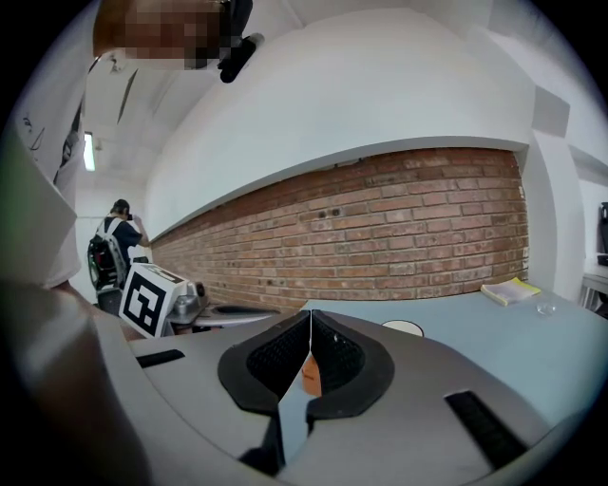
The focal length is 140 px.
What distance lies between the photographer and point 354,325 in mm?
82

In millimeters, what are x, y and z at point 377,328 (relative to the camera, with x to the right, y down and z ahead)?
(41, 54, 75)

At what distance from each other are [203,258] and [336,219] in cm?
125.0

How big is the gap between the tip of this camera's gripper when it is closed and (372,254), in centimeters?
57.9

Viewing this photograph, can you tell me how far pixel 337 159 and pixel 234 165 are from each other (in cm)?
61.6

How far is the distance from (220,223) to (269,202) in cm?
50.8

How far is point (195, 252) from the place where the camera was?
1.230m

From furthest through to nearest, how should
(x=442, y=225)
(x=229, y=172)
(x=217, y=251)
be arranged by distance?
(x=217, y=251) → (x=229, y=172) → (x=442, y=225)

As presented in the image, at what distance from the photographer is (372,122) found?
1.467 ft

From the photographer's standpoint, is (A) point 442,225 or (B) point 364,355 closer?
(B) point 364,355

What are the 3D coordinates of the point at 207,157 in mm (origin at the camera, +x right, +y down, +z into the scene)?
(-805, -658, 892)

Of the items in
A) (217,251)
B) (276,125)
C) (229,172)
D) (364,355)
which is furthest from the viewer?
(217,251)

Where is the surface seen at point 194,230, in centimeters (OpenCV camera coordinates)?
(-117.1, -10.9, 122.1)

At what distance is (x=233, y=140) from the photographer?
0.761 m

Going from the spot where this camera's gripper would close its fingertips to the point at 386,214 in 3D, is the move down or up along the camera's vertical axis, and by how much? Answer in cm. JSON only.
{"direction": "up", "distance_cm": 17.0}

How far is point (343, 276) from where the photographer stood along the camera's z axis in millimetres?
668

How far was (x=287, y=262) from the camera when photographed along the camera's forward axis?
0.787 m

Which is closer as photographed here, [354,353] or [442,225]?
[354,353]

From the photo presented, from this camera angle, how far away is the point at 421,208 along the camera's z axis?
51.8cm

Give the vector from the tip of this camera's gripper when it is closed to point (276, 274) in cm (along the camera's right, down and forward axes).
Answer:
(-18.9, 14.6, 71.4)

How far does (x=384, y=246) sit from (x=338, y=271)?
0.239 meters

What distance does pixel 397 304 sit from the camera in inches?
21.37

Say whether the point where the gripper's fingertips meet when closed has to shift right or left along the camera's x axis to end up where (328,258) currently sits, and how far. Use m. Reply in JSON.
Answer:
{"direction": "right", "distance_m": 0.094}

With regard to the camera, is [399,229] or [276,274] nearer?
[399,229]

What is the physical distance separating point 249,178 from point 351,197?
537 mm

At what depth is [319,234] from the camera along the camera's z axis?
705 mm

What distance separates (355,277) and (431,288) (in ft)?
1.159
